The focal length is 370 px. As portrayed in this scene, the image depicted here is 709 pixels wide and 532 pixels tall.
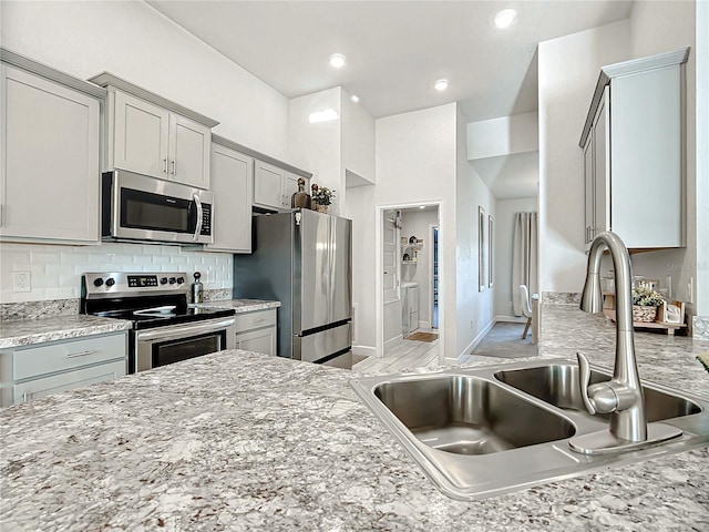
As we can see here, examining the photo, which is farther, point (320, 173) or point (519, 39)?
point (320, 173)

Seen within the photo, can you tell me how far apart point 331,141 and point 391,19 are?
1.41 meters

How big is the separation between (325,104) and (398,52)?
104 cm

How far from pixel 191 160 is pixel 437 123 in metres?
3.08

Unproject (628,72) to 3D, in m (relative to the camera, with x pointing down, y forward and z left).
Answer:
(-0.99, 1.91, -1.41)

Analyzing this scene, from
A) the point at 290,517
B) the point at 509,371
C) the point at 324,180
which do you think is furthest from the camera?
the point at 324,180

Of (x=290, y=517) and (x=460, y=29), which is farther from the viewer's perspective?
(x=460, y=29)

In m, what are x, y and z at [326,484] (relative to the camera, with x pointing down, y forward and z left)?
(0.32, 0.54, 0.04)

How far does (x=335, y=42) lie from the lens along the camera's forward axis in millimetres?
3320

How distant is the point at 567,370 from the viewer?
120 cm

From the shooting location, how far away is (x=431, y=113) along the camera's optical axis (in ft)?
15.3

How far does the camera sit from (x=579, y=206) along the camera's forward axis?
3049 millimetres

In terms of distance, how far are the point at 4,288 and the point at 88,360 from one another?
0.67 m

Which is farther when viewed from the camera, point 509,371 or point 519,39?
point 519,39

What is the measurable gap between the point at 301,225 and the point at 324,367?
6.81 feet

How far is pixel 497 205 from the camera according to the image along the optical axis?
8.34 m

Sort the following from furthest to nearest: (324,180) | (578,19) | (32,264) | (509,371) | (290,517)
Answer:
1. (324,180)
2. (578,19)
3. (32,264)
4. (509,371)
5. (290,517)

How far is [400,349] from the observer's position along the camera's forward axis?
532 cm

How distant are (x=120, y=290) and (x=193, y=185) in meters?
0.90

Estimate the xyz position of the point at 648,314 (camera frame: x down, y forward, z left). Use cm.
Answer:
(24, 185, -147)

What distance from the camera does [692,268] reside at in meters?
1.71

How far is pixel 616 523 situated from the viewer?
1.50 ft

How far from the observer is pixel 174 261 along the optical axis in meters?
3.01
